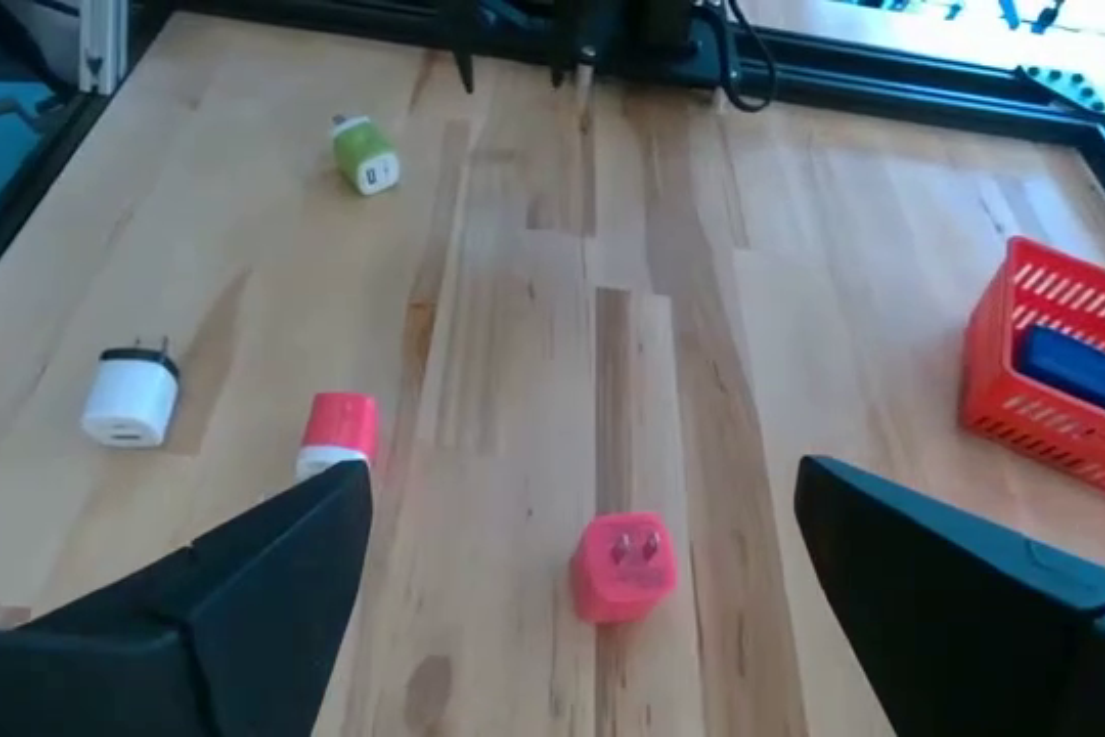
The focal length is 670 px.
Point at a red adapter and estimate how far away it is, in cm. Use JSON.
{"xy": [625, 561], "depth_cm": 25.6}
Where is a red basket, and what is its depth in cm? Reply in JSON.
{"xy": [1050, 289], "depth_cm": 38.2}
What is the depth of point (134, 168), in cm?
39.0
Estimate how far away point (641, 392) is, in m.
0.349
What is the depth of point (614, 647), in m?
0.275
